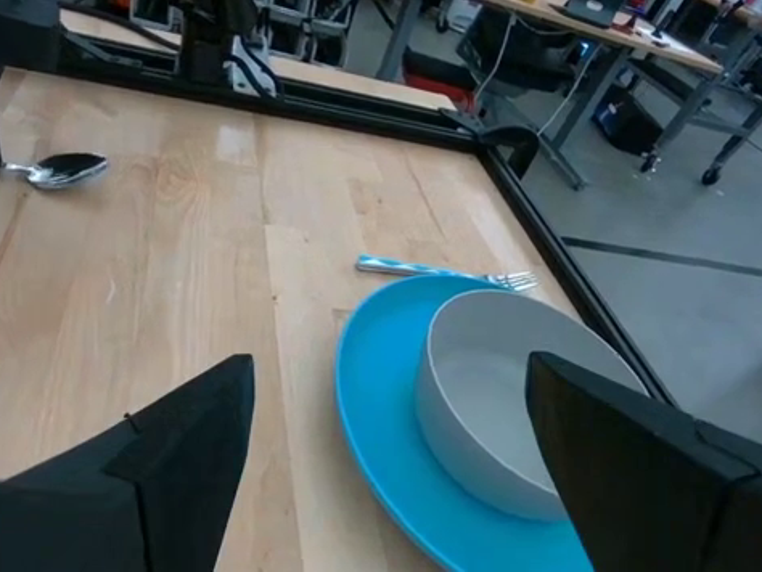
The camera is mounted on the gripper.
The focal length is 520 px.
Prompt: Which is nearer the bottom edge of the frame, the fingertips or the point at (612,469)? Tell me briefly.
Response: The point at (612,469) is closer to the bottom edge than the fingertips.

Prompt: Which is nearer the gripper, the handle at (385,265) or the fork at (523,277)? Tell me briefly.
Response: Closer one's the handle.

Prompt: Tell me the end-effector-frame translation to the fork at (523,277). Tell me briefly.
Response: Go 17.2 cm right, 11.6 cm down and 38.9 cm forward.

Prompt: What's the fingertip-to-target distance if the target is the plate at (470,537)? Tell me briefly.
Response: Approximately 22.6 cm.

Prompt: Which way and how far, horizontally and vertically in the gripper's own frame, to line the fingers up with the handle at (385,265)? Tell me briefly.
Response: Go 3.0 cm right and 8.7 cm down.

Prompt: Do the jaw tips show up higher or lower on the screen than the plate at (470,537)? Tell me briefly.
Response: The jaw tips are higher in the image.

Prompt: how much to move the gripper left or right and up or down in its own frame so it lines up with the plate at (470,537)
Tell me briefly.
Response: Shift 6.3 cm right and 17.7 cm down.

